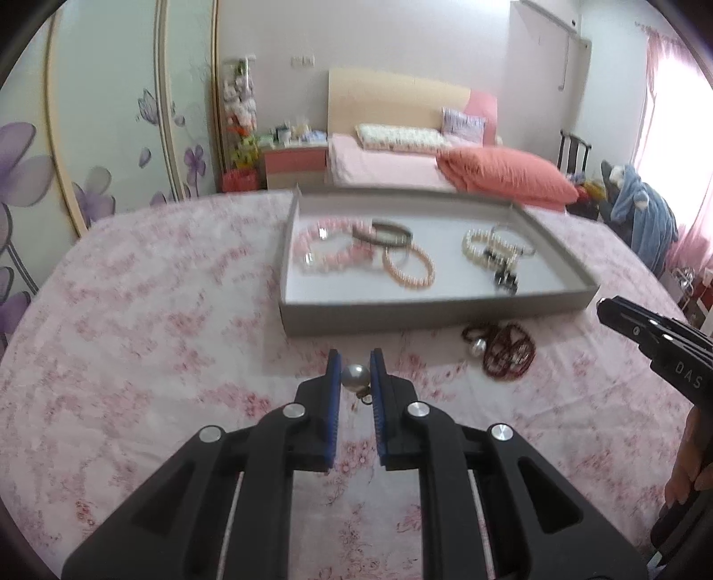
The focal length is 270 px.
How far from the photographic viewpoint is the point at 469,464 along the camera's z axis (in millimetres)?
63

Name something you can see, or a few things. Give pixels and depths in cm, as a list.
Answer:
- pearl earring (355,376): 11.2 cm
- gray tray (437,312): 19.4 cm
- floral bedspread (134,339): 17.5 cm

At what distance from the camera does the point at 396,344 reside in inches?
7.76

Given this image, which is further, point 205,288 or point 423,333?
point 205,288

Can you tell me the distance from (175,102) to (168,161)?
14.17 inches

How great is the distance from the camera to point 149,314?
197mm

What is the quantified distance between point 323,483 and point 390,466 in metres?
0.083

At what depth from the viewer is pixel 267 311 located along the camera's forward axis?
21.2cm

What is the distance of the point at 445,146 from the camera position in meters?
1.631

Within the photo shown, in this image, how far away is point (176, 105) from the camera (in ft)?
3.316

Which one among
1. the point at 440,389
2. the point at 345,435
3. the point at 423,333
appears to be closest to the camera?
the point at 345,435

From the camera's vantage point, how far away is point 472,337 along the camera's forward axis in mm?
203

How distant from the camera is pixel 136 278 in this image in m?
0.230

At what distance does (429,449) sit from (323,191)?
1.050 ft

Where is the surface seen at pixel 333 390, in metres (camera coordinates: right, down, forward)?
(-0.008, 0.035, 0.091)

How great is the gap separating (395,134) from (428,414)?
1984mm

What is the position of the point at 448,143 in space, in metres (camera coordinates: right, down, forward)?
(0.658, -1.050, 1.670)

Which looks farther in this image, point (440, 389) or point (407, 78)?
point (407, 78)
